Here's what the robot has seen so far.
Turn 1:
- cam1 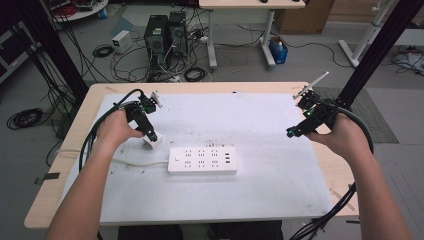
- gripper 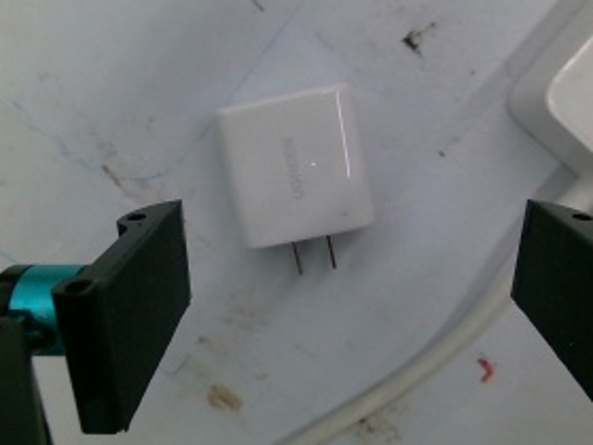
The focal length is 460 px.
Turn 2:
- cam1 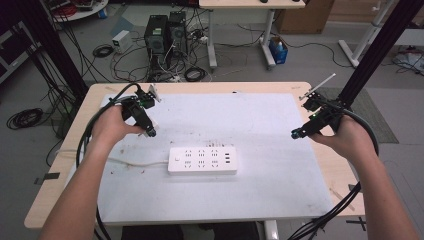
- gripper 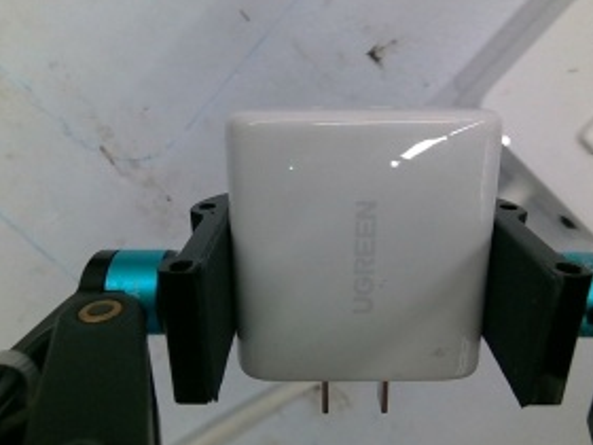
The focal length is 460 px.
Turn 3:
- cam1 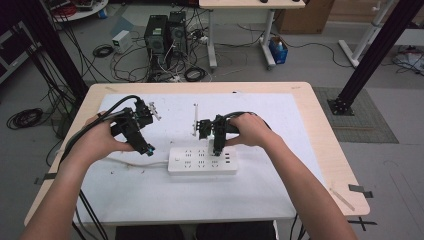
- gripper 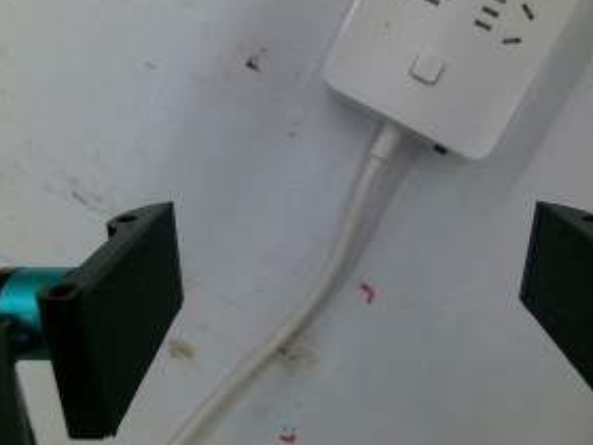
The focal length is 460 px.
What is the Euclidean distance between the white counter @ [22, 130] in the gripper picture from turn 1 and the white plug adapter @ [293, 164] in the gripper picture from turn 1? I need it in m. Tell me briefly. It comes to 0.109 meters.
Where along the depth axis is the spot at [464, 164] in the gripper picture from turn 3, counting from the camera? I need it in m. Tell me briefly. It's about 0.231 meters away.
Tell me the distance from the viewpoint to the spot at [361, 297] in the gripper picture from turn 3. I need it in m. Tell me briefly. Looks like 0.246 meters.
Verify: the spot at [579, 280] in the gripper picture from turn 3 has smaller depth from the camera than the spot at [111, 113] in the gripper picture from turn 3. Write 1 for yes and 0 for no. 1
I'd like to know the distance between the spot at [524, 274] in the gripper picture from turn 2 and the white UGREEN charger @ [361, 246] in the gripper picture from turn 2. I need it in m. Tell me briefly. They're about 0.028 meters apart.
